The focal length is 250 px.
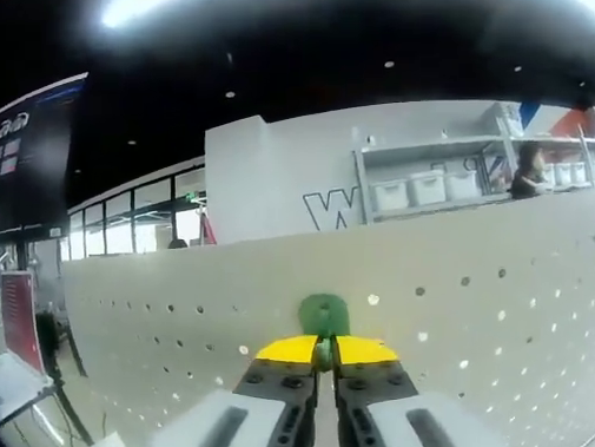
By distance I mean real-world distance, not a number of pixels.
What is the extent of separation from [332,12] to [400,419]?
7.033 ft

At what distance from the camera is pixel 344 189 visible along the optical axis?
103.10 inches

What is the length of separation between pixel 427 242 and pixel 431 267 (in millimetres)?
13

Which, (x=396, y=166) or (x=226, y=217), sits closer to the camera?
(x=396, y=166)

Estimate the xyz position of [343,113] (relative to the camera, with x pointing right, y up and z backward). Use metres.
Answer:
(0.512, 1.269, -2.659)

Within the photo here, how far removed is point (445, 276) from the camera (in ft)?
0.35

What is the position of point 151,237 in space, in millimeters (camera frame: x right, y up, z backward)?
(-2532, -253, -3779)

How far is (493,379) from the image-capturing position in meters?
0.10

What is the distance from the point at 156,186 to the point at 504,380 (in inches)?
183.14

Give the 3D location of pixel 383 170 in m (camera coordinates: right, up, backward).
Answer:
(0.889, 0.553, -2.450)

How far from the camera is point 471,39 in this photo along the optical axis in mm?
1465

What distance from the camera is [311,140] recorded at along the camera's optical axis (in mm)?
2717

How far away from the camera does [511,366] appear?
93 millimetres

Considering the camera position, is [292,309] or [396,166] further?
[396,166]

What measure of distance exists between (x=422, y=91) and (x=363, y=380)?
10.254 feet

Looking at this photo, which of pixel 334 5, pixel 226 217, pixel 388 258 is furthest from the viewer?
pixel 226 217

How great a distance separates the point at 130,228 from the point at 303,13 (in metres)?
4.36

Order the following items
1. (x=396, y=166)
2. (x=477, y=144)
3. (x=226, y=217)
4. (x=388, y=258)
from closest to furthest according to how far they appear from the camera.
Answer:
(x=388, y=258) → (x=477, y=144) → (x=396, y=166) → (x=226, y=217)

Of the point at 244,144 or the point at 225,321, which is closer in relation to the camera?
the point at 225,321

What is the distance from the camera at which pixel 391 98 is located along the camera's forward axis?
2522mm

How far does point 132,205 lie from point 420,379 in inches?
197.00

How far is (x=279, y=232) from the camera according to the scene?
2.68m

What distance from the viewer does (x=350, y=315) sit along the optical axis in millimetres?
118
